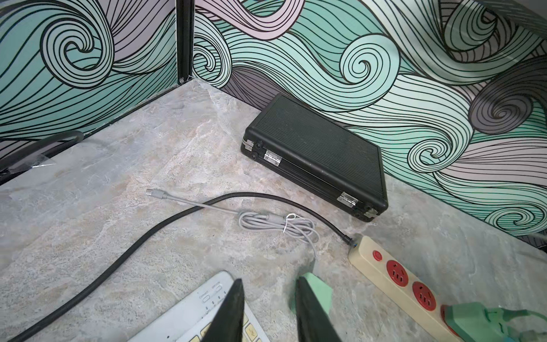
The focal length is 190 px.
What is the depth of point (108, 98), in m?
0.374
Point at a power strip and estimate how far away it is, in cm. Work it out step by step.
Position in the image: (384, 271)
Endpoints: (398, 305), (420, 280)
Size in the image = √((420 - 398)² + (305 - 280)²) = 33 px
Actual size ≈ 5.2 cm
Distance = focal length × actual size / size in the image = 190 × 5.2 / 33 = 29.9 cm
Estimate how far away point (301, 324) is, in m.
0.074
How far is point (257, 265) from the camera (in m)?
0.268
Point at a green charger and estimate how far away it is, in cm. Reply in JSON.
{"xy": [479, 324], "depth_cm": 24.4}
